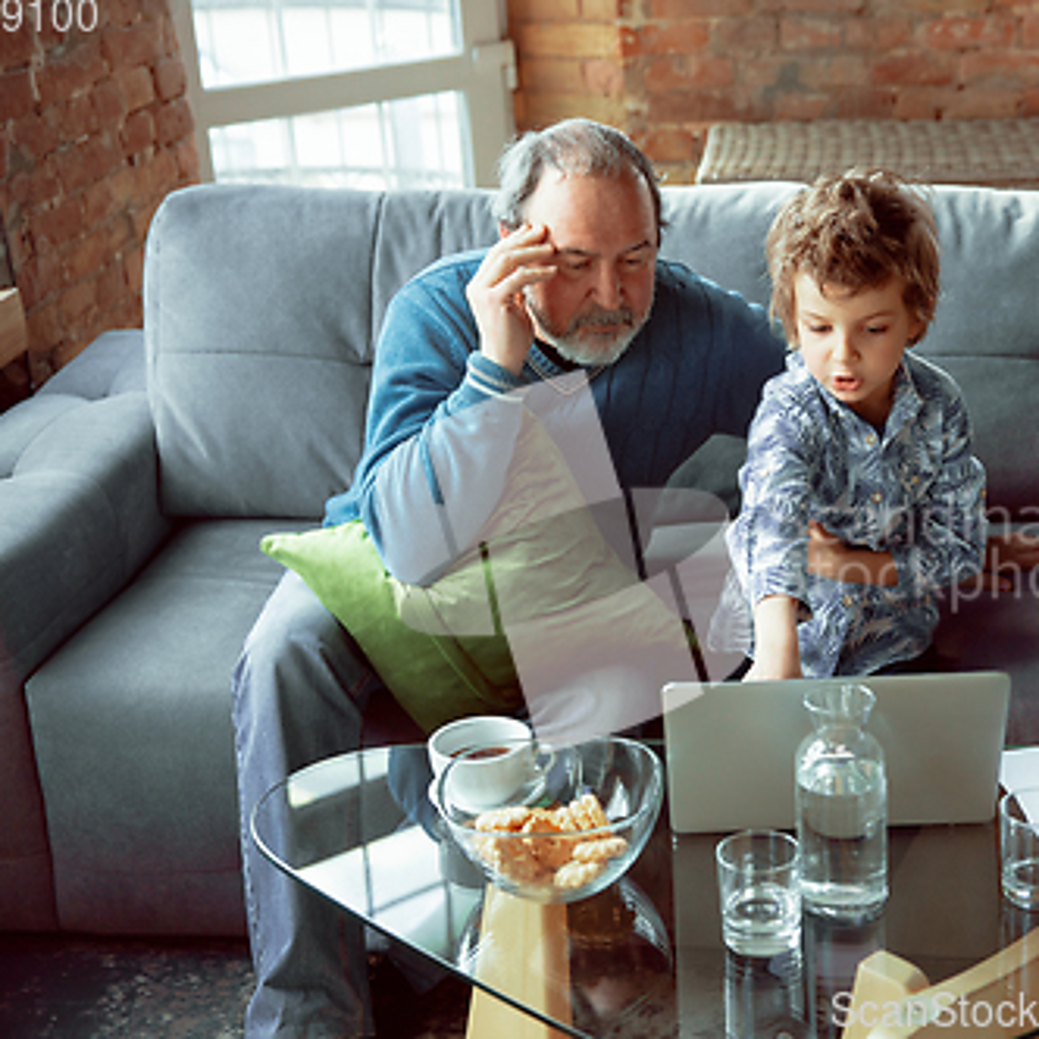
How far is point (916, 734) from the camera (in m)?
1.229
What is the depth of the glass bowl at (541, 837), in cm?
121.7
